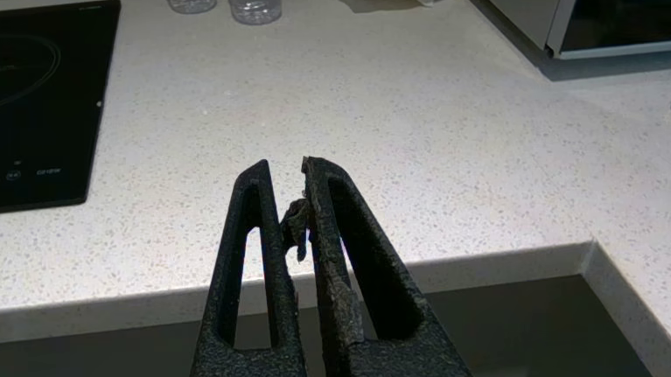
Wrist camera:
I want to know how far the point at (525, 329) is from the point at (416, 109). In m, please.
0.223 meters.

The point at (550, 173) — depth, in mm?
508 millimeters.

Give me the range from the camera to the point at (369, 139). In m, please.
0.534 meters.

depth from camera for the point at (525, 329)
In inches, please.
20.1 inches.

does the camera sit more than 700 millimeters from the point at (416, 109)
No.

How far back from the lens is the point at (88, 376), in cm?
45.7 centimeters.

